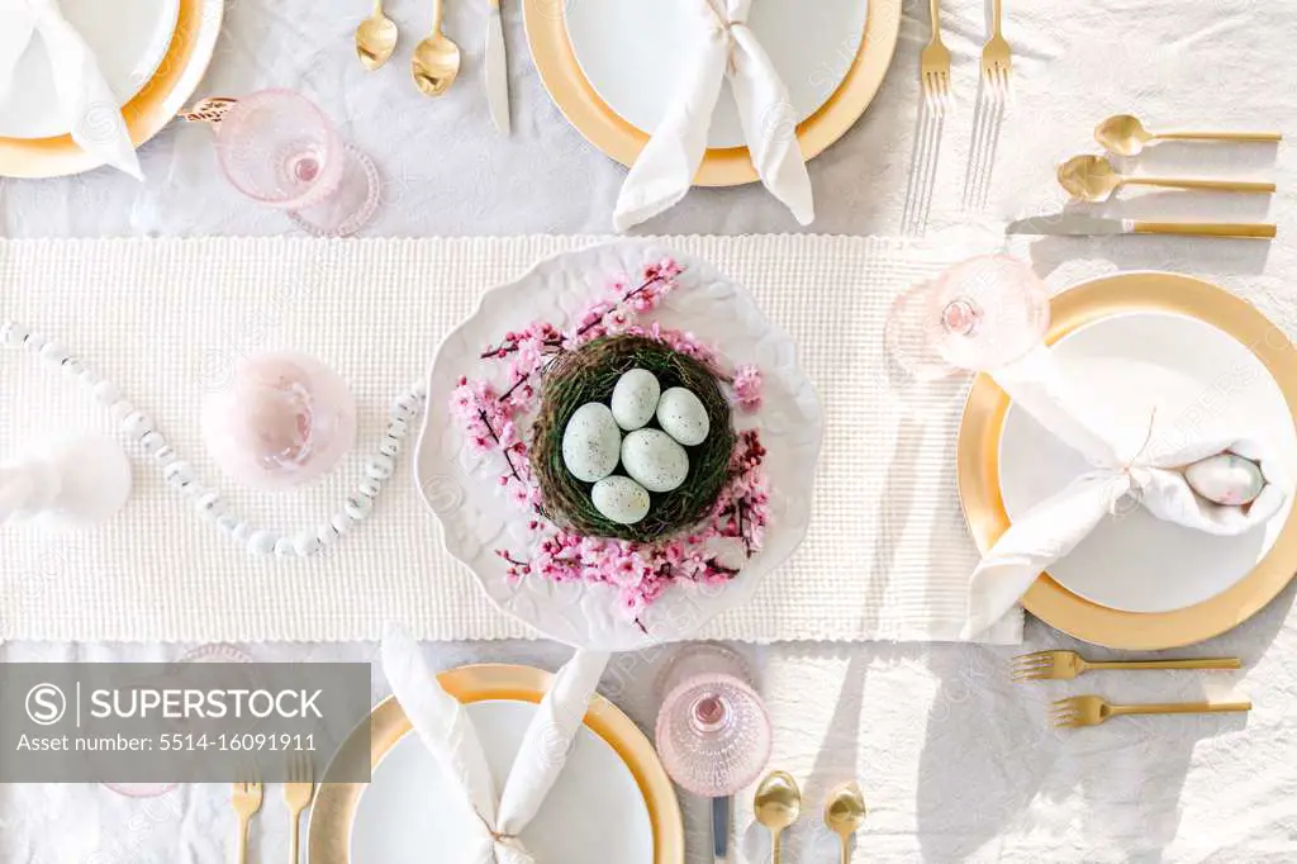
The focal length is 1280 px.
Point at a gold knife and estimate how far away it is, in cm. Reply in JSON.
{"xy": [1136, 226], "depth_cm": 117.8}
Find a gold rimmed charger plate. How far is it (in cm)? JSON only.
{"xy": [483, 689], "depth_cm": 115.5}
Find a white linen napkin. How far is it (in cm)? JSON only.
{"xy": [469, 750], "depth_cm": 111.1}
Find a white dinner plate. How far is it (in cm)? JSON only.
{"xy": [555, 829], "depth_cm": 114.2}
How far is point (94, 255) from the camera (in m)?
1.185
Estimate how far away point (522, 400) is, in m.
0.960
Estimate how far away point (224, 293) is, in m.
1.184
